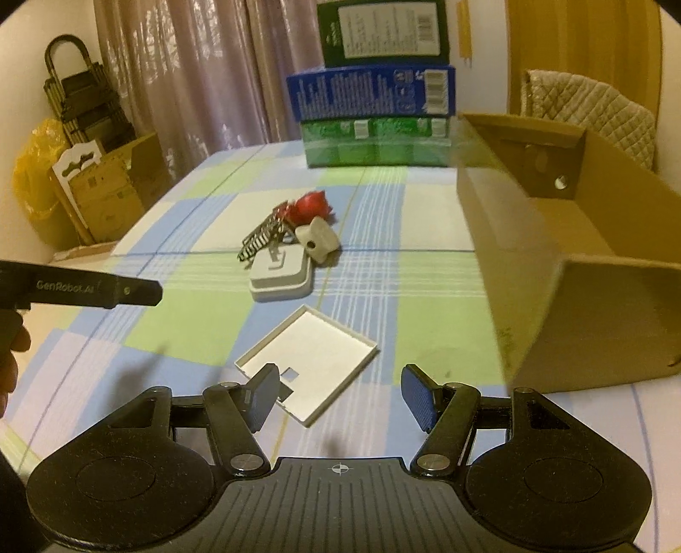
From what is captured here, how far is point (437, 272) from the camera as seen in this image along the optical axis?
1.069ft

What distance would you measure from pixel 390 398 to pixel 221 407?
0.566 feet

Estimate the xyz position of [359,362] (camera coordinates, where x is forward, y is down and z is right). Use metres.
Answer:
(0.249, 0.054, 0.016)

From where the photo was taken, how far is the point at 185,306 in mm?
339

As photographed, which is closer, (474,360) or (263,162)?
(474,360)

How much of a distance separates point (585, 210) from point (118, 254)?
0.774m

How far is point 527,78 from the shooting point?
1.611 ft

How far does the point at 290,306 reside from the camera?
1.044ft

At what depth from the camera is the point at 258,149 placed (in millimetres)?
730

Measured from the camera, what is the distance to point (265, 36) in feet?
3.512

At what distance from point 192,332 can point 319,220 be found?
190 mm

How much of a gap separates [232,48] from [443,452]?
1762 millimetres

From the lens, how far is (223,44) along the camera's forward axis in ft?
3.757

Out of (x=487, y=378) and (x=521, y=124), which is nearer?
(x=487, y=378)

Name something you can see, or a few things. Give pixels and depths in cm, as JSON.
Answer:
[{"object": "open brown cardboard box", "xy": [575, 294], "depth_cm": 13.6}, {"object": "counter", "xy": [179, 323], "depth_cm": 31.8}, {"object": "white square plug adapter", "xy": [281, 272], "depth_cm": 31.6}, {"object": "shallow white square tray-like lid", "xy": [313, 362], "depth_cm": 26.2}, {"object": "small off-white plug", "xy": [319, 238], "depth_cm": 34.0}]

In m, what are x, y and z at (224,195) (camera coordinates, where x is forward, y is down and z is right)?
(0.545, -0.183, -0.214)

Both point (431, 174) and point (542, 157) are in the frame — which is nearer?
point (542, 157)

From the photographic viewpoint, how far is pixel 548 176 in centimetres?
38.5
